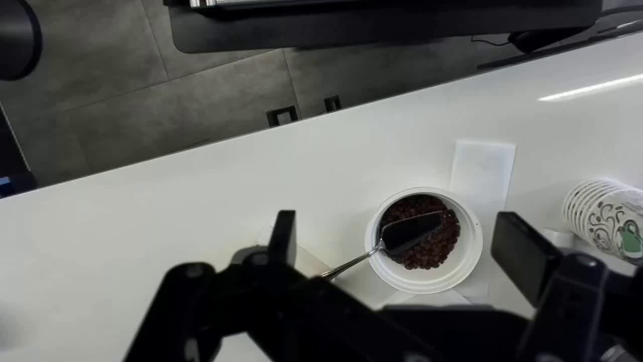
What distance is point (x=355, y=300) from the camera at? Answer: roughly 3.5 inches
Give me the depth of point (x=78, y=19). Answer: roughly 56.3 inches
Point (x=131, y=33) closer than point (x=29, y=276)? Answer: no
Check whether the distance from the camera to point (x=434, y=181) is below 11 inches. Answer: no
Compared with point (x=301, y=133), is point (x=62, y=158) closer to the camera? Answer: no
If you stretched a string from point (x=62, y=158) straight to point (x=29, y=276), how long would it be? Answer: roughly 44.2 inches
